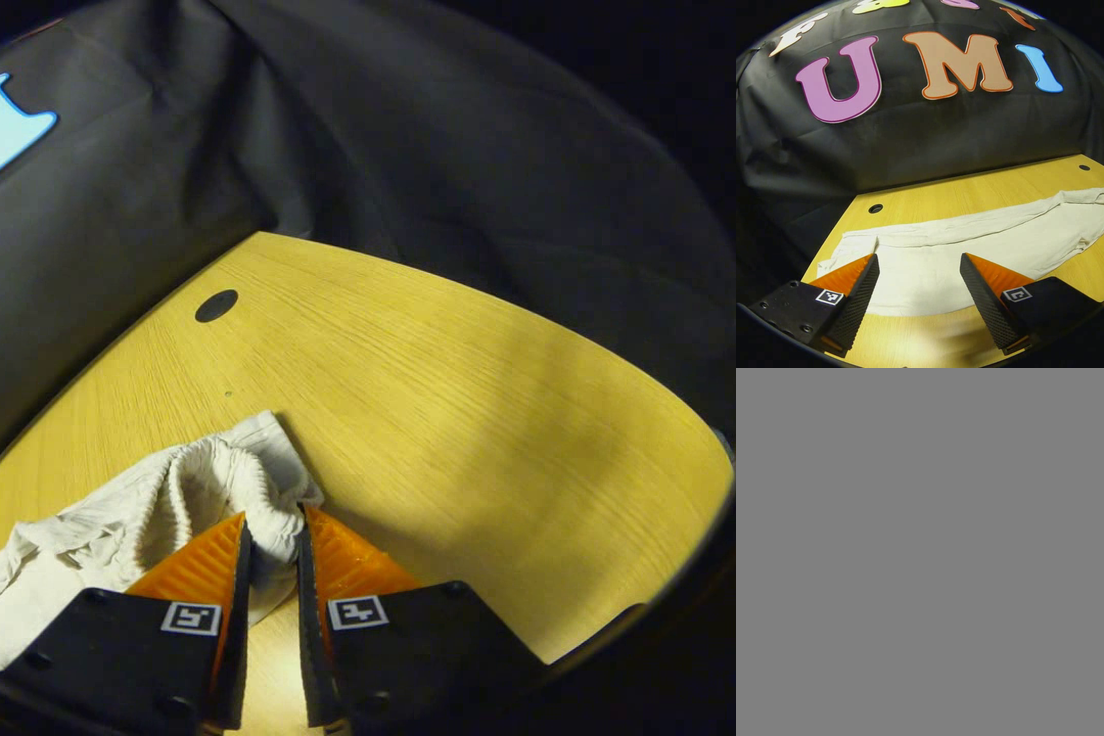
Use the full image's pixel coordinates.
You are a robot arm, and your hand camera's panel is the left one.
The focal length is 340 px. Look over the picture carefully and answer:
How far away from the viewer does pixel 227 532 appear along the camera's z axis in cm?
9.9

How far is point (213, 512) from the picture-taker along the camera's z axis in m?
0.135

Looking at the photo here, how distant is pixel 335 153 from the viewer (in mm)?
487

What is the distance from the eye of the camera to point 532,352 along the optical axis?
19.4cm

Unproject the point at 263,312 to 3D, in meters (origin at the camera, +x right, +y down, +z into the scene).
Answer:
(-0.097, -0.061, 0.297)

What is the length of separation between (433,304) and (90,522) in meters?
0.313

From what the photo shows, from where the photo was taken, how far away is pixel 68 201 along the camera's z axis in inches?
8.68

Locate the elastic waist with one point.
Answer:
(225, 476)

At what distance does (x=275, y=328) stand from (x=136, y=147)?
34.6 centimetres

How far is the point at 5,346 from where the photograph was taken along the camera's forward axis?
230 mm

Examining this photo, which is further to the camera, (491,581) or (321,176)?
(321,176)

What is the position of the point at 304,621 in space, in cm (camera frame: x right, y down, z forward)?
(-0.8, 6.8, 5.5)

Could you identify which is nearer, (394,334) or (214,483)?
(214,483)

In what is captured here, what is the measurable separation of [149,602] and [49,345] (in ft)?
1.507

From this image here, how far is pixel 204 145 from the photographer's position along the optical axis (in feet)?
1.045

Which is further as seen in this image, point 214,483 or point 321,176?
point 321,176

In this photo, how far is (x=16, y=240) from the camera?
0.619ft

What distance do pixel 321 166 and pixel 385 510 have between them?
589mm
